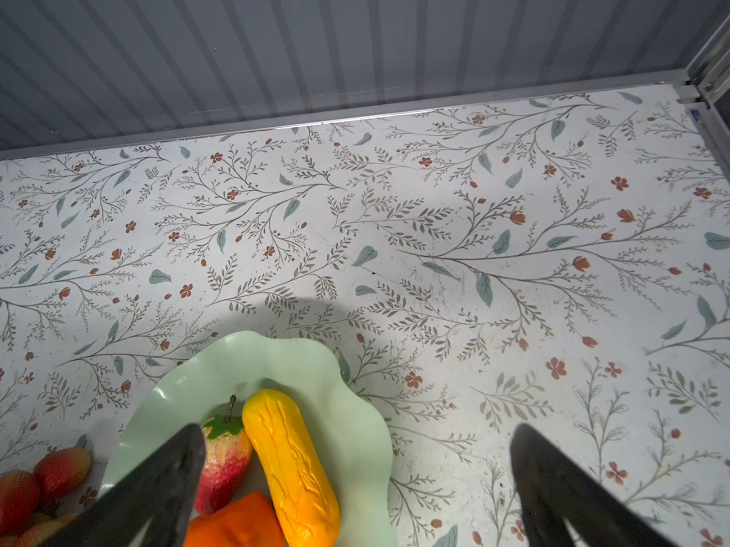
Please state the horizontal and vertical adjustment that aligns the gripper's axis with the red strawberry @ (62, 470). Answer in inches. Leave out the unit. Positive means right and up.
(-10.5, -7.6)
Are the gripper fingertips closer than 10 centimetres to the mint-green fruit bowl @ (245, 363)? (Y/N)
N
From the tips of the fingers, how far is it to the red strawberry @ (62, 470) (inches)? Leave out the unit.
13.6
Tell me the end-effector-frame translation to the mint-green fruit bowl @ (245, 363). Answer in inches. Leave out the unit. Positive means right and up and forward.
(-3.9, -4.2, 5.8)
